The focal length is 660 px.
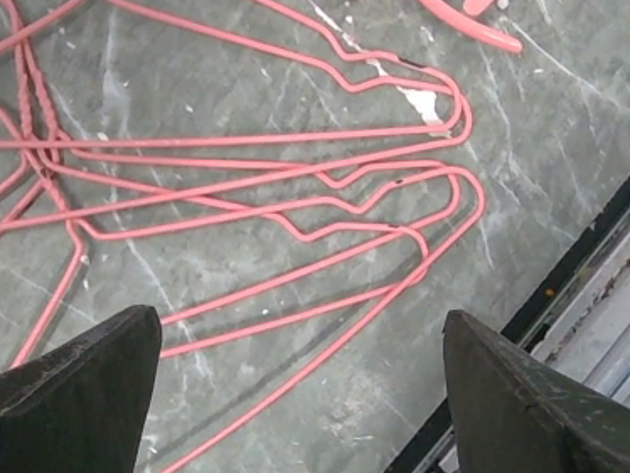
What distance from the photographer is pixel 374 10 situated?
384 mm

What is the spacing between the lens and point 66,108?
0.36 m

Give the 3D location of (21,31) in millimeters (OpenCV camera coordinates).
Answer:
(-154, -108, 348)

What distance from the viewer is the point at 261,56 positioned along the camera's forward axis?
0.37 metres

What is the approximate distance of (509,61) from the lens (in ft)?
1.31

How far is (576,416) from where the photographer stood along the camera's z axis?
0.286 feet

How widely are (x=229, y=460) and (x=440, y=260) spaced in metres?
0.17

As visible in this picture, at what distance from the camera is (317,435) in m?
0.38

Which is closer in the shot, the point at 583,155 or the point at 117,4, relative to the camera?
the point at 117,4

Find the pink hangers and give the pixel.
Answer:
(325,356)

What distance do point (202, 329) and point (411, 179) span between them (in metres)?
0.15

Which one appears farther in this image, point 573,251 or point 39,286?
point 573,251

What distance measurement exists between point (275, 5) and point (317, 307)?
0.560 ft

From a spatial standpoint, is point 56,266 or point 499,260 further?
point 499,260

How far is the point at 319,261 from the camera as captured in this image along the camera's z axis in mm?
380

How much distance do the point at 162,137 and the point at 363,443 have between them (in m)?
0.21

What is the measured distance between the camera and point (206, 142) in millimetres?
356

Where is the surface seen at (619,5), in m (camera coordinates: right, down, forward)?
(0.191, -0.145, 0.410)
